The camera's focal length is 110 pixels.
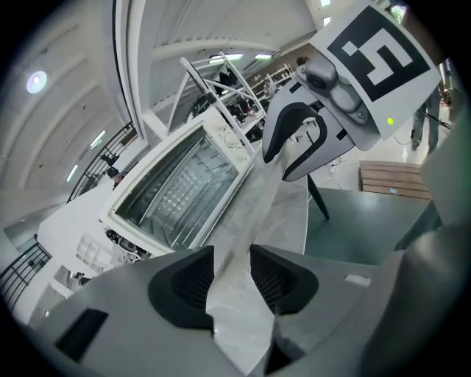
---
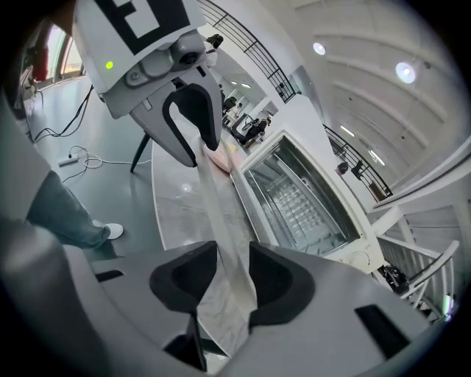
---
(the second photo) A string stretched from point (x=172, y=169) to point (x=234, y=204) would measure 20.5 cm.
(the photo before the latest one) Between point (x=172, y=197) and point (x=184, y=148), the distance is 26.0 cm.
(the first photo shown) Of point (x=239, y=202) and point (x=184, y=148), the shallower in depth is point (x=184, y=148).
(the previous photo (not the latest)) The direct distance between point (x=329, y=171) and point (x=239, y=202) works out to 153.2 cm.
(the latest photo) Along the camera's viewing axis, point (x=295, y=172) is 28.6 cm out.
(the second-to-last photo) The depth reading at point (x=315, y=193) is 57.4 cm.
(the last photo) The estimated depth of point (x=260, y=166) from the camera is 37.4 cm.
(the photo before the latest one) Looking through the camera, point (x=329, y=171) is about 121.2 cm away.
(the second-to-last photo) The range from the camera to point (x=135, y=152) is 341.3 cm.
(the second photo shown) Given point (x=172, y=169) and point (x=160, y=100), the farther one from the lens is point (x=172, y=169).
